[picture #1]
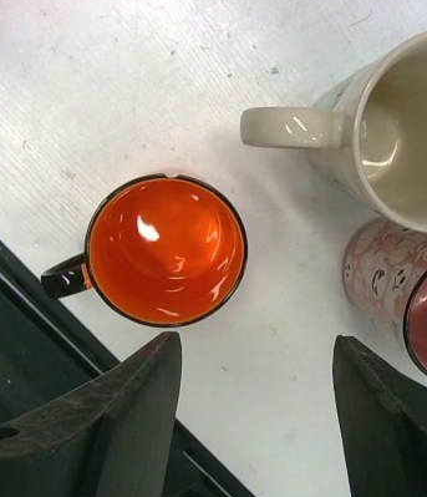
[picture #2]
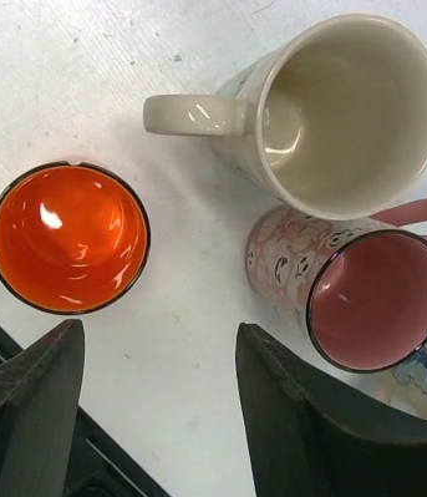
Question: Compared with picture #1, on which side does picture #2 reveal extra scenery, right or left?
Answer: Right.

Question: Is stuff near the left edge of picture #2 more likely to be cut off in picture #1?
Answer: No.

